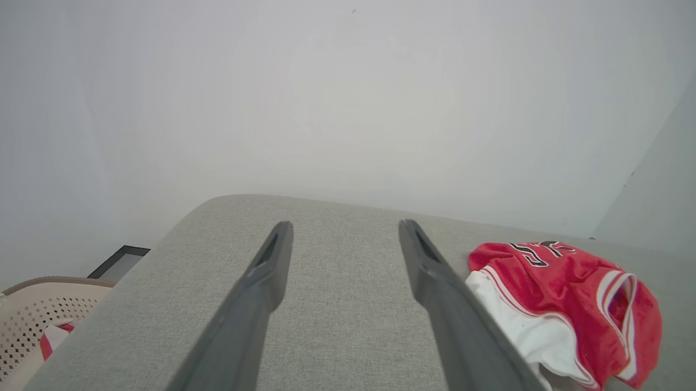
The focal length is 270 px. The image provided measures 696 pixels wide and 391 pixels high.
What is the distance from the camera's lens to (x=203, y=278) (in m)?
0.304

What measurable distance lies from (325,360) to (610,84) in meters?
0.742

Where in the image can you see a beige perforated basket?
(33, 314)

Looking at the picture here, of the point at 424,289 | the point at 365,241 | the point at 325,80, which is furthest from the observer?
the point at 325,80

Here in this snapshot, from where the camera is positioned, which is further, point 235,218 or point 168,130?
point 168,130

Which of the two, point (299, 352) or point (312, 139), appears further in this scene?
point (312, 139)

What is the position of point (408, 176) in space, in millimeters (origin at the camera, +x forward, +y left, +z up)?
(630, -146, 28)

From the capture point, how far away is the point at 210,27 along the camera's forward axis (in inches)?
19.45

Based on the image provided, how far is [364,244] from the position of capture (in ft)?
1.265

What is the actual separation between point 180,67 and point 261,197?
316mm

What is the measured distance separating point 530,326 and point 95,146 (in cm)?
89.5

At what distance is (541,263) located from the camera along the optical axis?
307 millimetres

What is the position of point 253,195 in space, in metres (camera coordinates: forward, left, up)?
(0.515, 0.179, -0.015)

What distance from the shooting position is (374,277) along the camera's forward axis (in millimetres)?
325

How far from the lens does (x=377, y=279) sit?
1.062 feet

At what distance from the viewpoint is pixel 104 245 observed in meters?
0.701

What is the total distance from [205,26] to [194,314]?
1.656 feet

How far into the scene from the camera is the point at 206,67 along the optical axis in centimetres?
52.6
